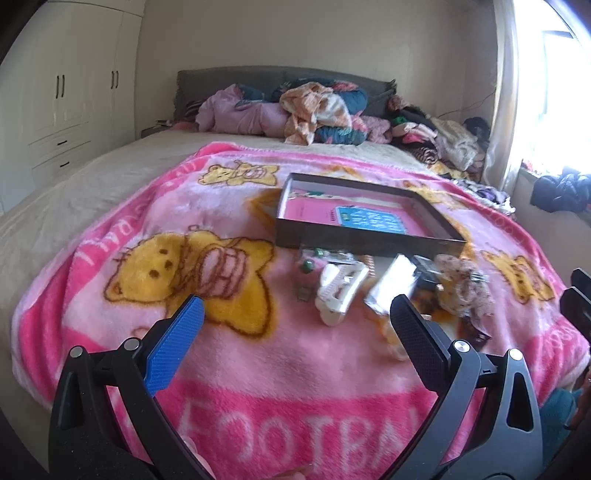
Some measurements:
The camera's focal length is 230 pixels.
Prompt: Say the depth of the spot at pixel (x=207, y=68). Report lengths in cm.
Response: 175.1 centimeters

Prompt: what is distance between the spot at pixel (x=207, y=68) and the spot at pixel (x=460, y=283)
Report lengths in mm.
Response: 2585 millimeters

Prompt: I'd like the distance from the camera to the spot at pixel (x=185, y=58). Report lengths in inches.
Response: 67.4 inches

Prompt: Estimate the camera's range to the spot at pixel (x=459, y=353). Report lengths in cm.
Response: 5.6 centimeters

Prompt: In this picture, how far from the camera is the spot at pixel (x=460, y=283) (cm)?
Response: 21.1 centimeters

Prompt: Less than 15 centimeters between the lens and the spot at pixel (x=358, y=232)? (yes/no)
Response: No

